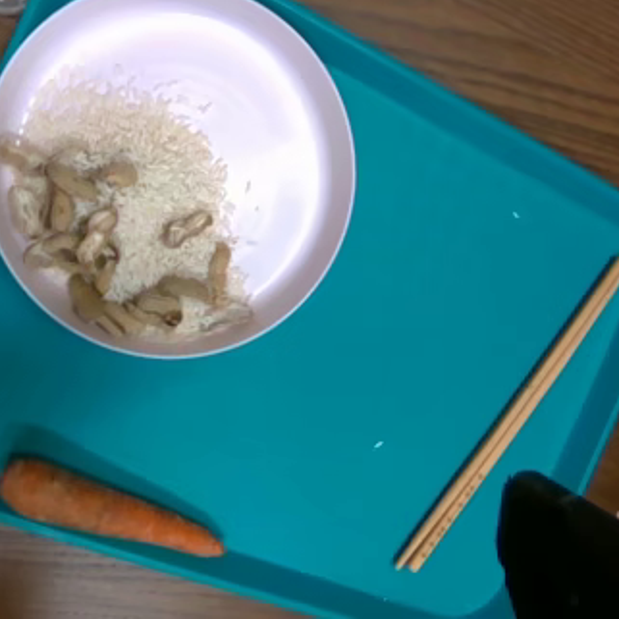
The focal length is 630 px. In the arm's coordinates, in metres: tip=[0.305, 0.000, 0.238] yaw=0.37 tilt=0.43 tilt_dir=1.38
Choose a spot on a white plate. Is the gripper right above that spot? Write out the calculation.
White plate: at (176, 29)
Where the gripper would land: (131, 301)
Offset right in the image ≈ 0.023 m
Offset up in the image ≈ 0.136 m
Image right, in the arm's axes = (cos(yaw), sin(yaw)) = (cos(0.37), sin(0.37)) = (0.932, 0.362)
Image up, in the arm's axes = (-sin(yaw), cos(yaw)) = (-0.362, 0.932)
Move = offset right × image right + offset up × image up = 0.023 × (0.932, 0.362) + 0.136 × (-0.362, 0.932) = (-0.028, 0.135) m
New position = tip + move = (0.305, 0.000) + (-0.028, 0.135) = (0.277, 0.135) m
Distance to move = √((-0.028)² + 0.135²) = 0.138 m
Lined up (within 0.02 m)? 0.138 ≥ 0.02, so no
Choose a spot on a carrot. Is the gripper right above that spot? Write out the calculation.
Carrot: at (60, 500)
Where the gripper would land: (131, 301)
Offset right in the image ≈ -0.036 m
Offset up in the image ≈ -0.096 m
Image right, in the arm's axes = (cos(yaw), sin(yaw)) = (cos(0.37), sin(0.37)) = (0.932, 0.362)
Image up, in the arm's axes = (-sin(yaw), cos(yaw)) = (-0.362, 0.932)
Move = offset right × image right + offset up × image up = -0.036 × (0.932, 0.362) + (-0.096) × (-0.362, 0.932) = (0.001, -0.103) m
New position = tip + move = (0.305, 0.000) + (0.001, -0.103) = (0.306, -0.103) m
Distance to move = √(0.001² + (-0.103)²) = 0.103 m
Lined up (within 0.02 m)? 0.103 ≥ 0.02, so no
